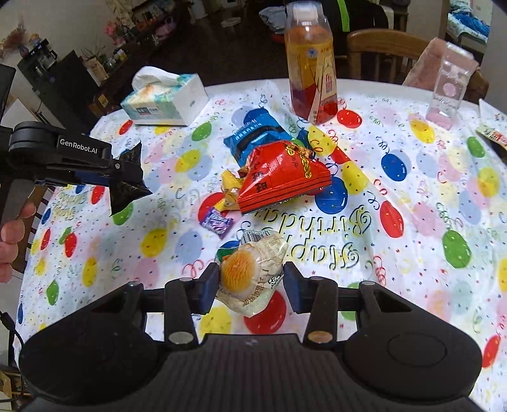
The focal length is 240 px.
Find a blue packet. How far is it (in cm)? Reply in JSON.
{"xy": [257, 136], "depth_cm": 31.0}
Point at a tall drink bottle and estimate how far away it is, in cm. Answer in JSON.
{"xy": [309, 70], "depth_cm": 25.7}
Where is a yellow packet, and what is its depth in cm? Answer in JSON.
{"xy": [230, 190], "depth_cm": 27.2}
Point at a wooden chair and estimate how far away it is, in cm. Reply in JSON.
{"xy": [380, 48], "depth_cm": 46.9}
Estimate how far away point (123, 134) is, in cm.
46.2
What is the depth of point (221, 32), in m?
2.446
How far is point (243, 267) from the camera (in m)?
0.126
